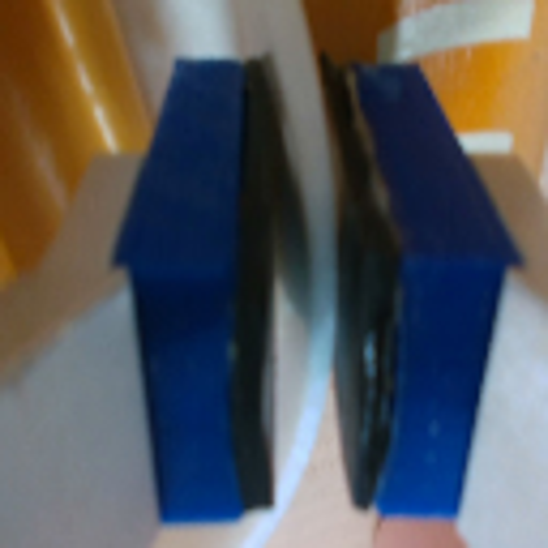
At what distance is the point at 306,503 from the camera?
16.2 cm

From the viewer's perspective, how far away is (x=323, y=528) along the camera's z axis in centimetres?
16.8

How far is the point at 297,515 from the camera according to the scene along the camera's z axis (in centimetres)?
16.5

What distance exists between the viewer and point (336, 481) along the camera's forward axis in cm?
15.8
